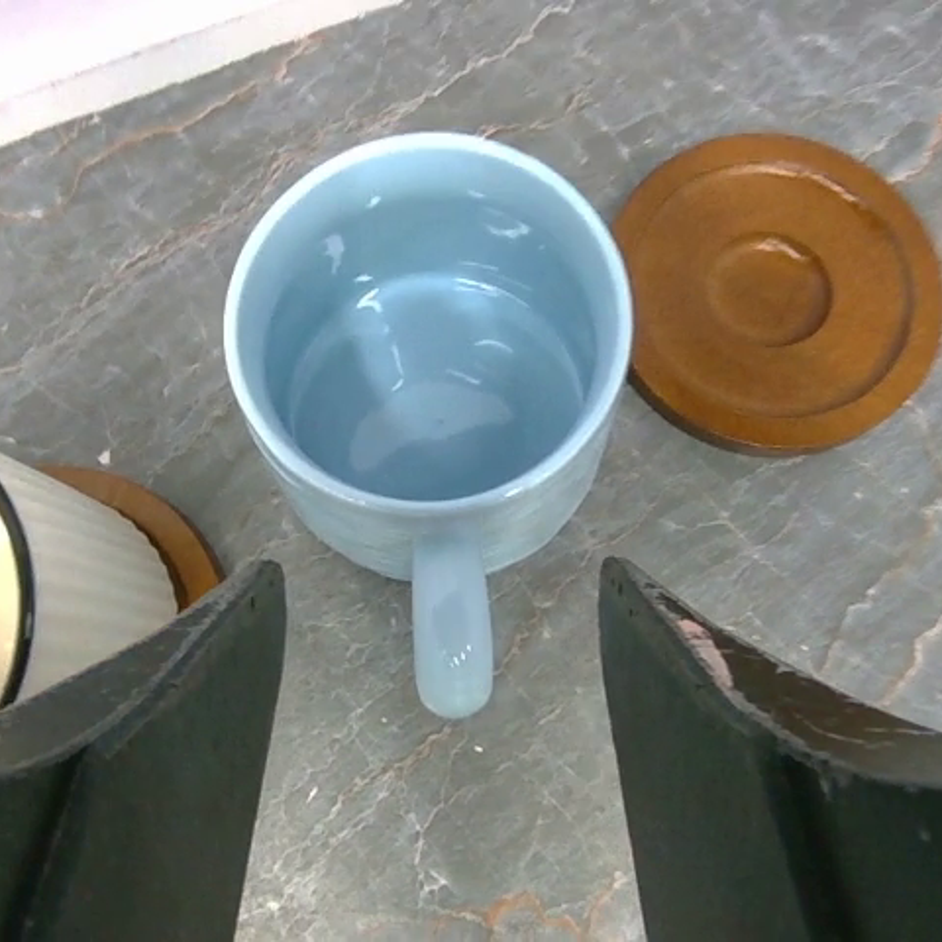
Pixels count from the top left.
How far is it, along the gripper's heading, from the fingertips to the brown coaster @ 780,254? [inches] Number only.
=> 5.9
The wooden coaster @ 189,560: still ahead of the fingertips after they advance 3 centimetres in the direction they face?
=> yes
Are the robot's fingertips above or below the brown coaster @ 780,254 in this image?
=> below
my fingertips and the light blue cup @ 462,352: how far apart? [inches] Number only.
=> 4.9
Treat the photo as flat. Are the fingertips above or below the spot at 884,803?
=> above
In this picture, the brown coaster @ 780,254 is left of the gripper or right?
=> right
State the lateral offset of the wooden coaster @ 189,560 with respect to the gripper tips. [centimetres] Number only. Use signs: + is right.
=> -7.5
